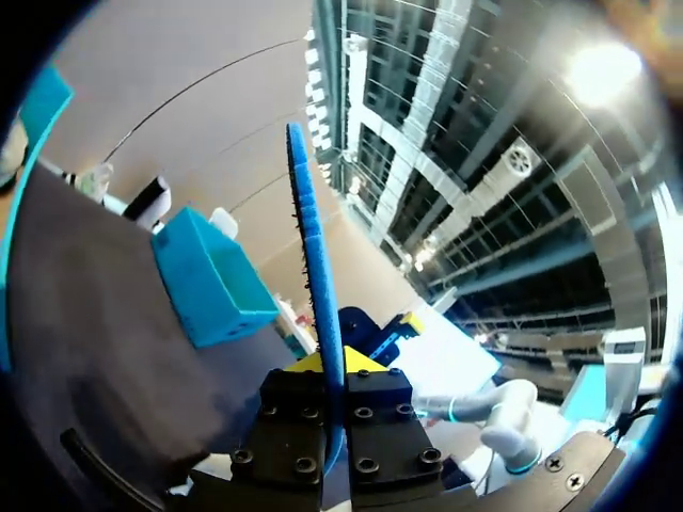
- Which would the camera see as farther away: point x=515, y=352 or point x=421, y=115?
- Point x=515, y=352.
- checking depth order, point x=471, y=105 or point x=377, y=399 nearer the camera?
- Point x=377, y=399.
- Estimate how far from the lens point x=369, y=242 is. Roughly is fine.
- 2.7 meters.
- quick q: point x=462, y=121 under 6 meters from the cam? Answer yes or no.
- Yes.
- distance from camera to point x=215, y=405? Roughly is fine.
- 0.3 meters.
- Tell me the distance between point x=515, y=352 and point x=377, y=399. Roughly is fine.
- 7.4 meters.
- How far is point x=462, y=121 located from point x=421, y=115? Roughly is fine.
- 0.9 meters.
